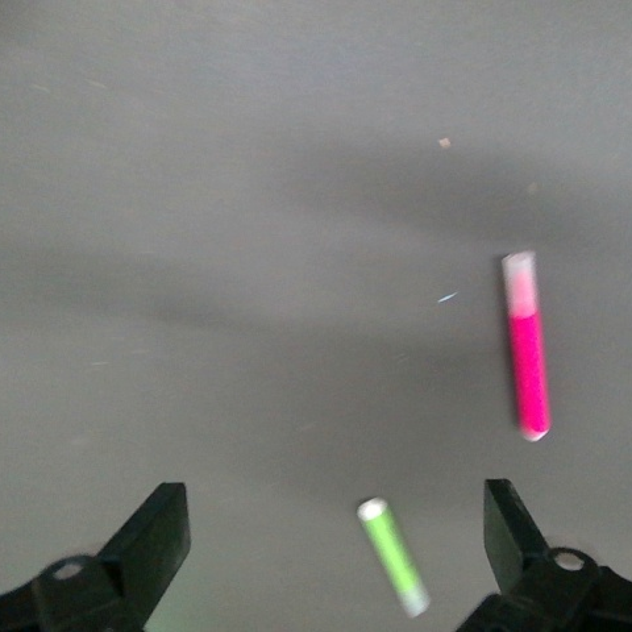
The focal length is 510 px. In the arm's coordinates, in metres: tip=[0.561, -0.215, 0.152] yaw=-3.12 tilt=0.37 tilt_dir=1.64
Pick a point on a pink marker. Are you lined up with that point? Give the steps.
Pink marker: at (519, 266)
Spot straight below the gripper: (346, 308)
Error right in the image: about 0.100 m
Error up in the image: about 0.027 m
Image right, in the arm's axes = (cos(yaw), sin(yaw)) = (cos(-3.12), sin(-3.12)) = (-1.000, -0.022)
Image up, in the arm's axes = (-sin(yaw), cos(yaw)) = (0.022, -1.000)
Move = error right * image right + error up * image up = 0.100 * (-1.000, -0.022) + 0.027 * (0.022, -1.000) = (-0.099, -0.029) m
New position = tip + move = (0.561, -0.215) + (-0.099, -0.029) = (0.462, -0.244) m
Distance to move = sqrt((-0.099)^2 + (-0.029)^2) = 0.103 m
Lined up (within 0.02 m)? 0.103 >= 0.02, so no
